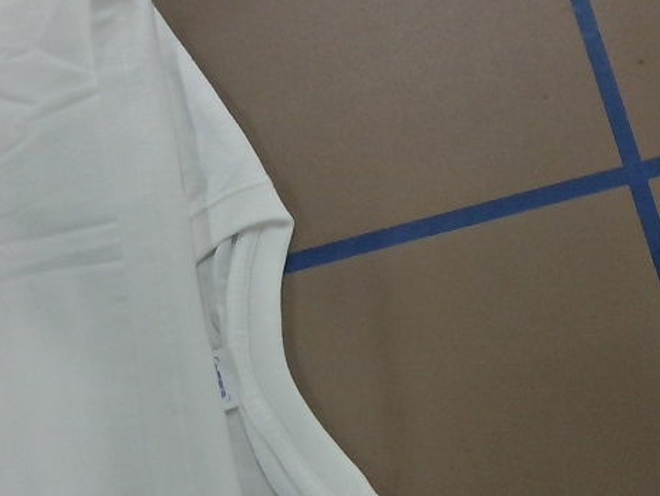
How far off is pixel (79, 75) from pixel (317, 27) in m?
0.132 m
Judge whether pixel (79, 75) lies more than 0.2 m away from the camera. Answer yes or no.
Yes
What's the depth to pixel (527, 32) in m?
0.352 m
